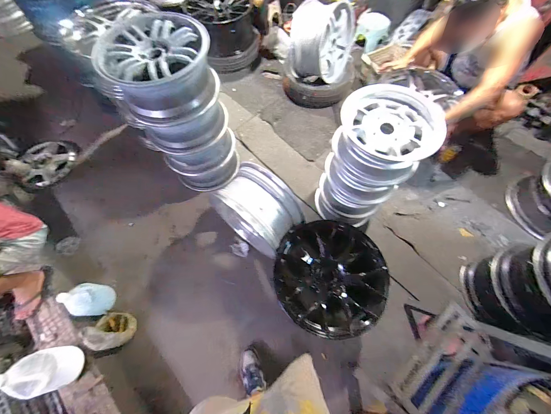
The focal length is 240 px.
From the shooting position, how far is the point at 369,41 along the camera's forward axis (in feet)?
6.09

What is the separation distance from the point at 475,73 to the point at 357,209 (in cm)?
87.7

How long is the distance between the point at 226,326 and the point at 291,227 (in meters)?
0.65

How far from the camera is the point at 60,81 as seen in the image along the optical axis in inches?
68.94

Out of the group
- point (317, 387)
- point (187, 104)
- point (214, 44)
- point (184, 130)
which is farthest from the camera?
point (214, 44)

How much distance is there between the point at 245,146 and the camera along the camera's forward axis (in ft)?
5.49

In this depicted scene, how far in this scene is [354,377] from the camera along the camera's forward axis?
3.556 ft

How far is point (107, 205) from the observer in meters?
1.43

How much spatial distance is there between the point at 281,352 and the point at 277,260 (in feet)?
1.63

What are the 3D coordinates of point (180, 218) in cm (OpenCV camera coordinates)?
(-61.4, 7.7, 152.3)

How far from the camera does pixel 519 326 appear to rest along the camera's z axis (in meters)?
0.97

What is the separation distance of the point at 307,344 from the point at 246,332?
0.32 metres

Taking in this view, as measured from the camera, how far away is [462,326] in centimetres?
88.0

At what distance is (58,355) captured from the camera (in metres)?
0.91

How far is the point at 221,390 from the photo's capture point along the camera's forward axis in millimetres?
1114

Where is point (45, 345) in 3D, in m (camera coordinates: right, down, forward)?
(-1.032, 0.619, 1.056)

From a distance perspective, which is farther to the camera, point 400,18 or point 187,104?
point 400,18

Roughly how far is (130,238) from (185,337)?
64.9 centimetres

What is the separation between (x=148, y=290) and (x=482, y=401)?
1.46 m

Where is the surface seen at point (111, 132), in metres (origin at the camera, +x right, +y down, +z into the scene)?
(-1.109, -0.504, 1.589)

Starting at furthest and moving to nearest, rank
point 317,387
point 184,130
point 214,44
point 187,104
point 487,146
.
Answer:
point 214,44
point 487,146
point 184,130
point 187,104
point 317,387

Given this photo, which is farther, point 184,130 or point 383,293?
point 184,130

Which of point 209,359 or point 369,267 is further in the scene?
point 209,359
